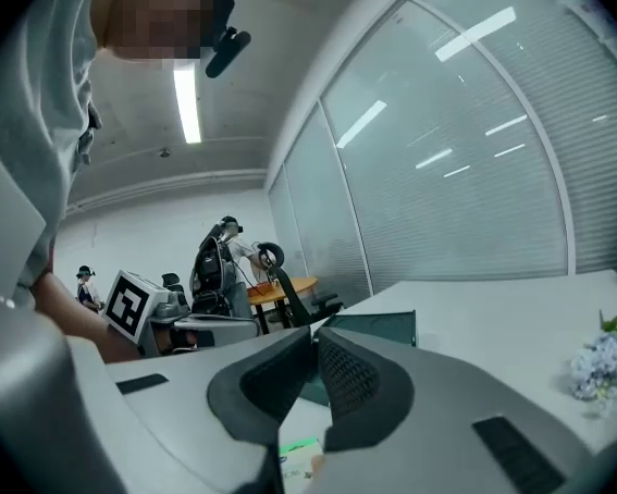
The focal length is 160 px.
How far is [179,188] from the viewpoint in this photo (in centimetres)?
307.7

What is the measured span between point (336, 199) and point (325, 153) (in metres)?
0.47

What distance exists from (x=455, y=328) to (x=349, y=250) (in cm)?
108.4

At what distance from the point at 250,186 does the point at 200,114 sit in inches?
72.07

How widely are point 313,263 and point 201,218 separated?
2761mm

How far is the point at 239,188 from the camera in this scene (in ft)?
11.53

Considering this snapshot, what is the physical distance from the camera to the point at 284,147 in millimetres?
2246

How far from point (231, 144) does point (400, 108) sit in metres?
3.54

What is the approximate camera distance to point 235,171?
2.99m

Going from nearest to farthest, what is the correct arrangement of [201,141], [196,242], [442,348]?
[442,348], [201,141], [196,242]

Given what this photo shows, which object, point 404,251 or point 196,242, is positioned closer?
point 404,251

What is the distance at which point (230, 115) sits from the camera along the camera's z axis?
2.44 metres

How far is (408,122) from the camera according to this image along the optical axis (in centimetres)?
68.1

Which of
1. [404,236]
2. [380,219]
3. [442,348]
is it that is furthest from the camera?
[380,219]

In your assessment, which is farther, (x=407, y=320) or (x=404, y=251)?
(x=404, y=251)

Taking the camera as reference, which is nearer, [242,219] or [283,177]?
[283,177]

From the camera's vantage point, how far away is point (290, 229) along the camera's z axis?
268.9cm

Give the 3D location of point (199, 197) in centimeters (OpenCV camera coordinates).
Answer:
(-243.6, -110.2, 321.5)

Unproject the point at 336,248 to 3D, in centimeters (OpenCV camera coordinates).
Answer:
(27.4, 1.6, 157.0)

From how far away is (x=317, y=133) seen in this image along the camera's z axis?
148.7cm

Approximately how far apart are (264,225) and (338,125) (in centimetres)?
275.3

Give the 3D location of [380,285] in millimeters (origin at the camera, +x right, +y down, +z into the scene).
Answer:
(521, 282, 1118)

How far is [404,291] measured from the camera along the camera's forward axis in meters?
0.75
